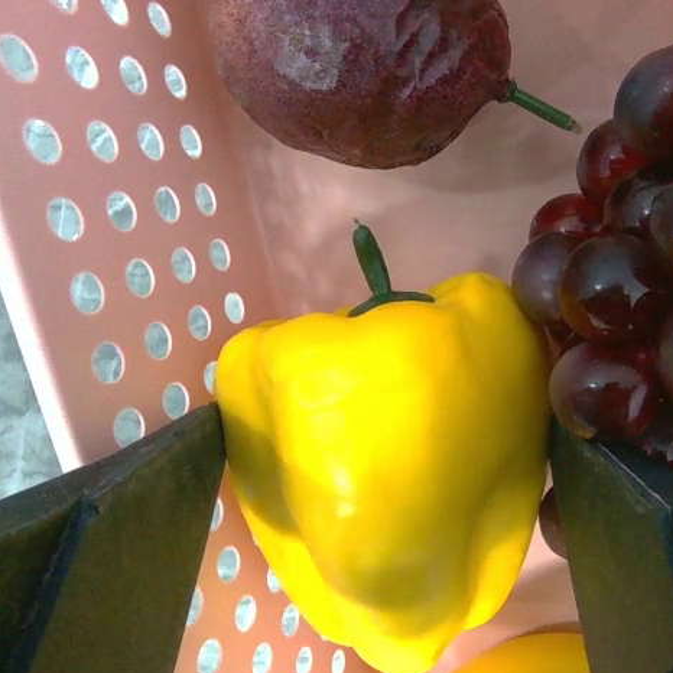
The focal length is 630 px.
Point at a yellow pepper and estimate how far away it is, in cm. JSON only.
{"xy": [383, 393], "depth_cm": 10.9}
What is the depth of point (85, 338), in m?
0.120
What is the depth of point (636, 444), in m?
0.109
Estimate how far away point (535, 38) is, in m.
0.158
